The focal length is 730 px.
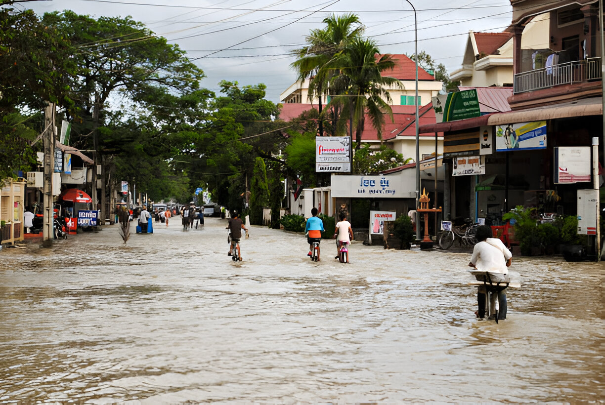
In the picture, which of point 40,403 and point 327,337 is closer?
point 40,403

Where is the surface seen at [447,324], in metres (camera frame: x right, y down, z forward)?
(2.13, 1.80, 10.68)

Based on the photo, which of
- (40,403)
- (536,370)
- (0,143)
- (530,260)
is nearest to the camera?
(40,403)

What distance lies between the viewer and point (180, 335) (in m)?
9.62

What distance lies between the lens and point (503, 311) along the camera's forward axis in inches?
423

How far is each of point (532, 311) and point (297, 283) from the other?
5.74 meters

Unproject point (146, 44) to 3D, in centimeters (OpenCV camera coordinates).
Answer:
(-1053, -1066, 4894)

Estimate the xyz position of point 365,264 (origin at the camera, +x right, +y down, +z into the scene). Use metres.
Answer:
(1.87, 1.86, 21.78)

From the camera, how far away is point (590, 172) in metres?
23.3

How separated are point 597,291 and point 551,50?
57.8 ft

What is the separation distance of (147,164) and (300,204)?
1889 cm

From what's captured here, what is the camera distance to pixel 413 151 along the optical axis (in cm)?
5772

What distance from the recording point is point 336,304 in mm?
12734

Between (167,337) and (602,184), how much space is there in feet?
65.4

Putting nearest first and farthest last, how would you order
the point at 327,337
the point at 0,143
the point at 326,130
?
1. the point at 327,337
2. the point at 0,143
3. the point at 326,130

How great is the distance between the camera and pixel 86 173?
162 feet

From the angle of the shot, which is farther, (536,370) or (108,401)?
(536,370)

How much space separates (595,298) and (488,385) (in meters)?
7.75

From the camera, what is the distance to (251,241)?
34.4 metres

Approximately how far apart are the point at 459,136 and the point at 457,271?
523 inches

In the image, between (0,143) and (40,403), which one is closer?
(40,403)

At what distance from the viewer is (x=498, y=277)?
34.5ft

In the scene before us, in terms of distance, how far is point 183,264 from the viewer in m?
21.5
